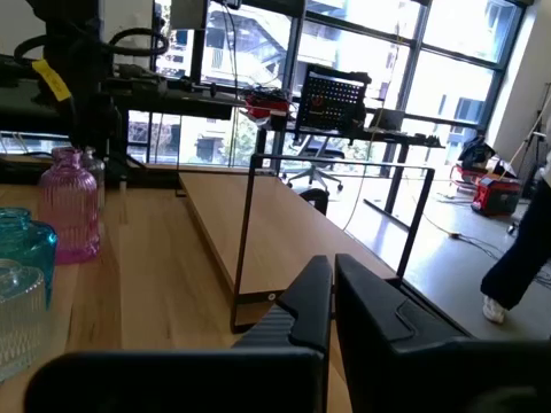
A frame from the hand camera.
Operator: If you stood where the camera is, facing the same way, which way, right or left, would you turn your head to look straight at the pink vase at <68, 193>?
A) right B) left
Robot: B
Operator: In a left-to-right mirrored copy of this picture, which half holds the pink vase at <68, 193>: right or left?
A) left B) right
Robot: B
